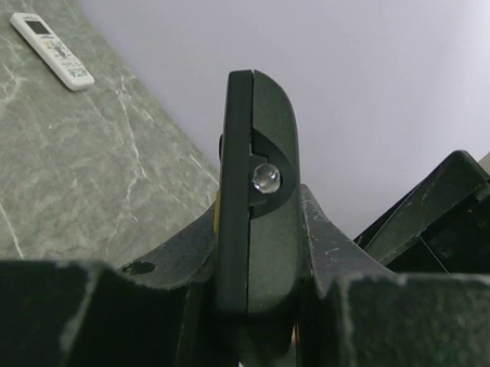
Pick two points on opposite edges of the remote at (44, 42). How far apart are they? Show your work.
True size ≈ 13.5 cm
Edges: (19, 13), (85, 88)
Size in pixels = √((85 − 19)² + (88 − 13)²) = 100 px
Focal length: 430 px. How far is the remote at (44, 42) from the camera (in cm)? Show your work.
Depth = focal length × true size ÷ size in pixels = 430 × 13.5 ÷ 100 = 58.0 cm
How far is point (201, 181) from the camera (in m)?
0.720
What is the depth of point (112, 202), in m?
0.521
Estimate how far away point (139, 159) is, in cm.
62.2
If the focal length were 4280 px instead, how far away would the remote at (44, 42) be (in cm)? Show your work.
Depth = focal length × true size ÷ size in pixels = 4280 × 13.5 ÷ 100 = 577.8 cm
